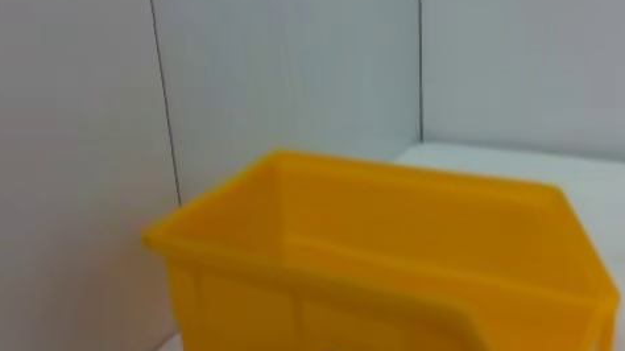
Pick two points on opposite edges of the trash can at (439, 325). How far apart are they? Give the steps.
Real span ≈ 24.3 cm
Opposite edges: (169, 291), (612, 347)
Span in the image = √((612 − 169)² + (347 − 291)²) = 447 px
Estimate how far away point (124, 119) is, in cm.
49.7
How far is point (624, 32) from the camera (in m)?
0.739
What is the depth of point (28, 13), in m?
0.426
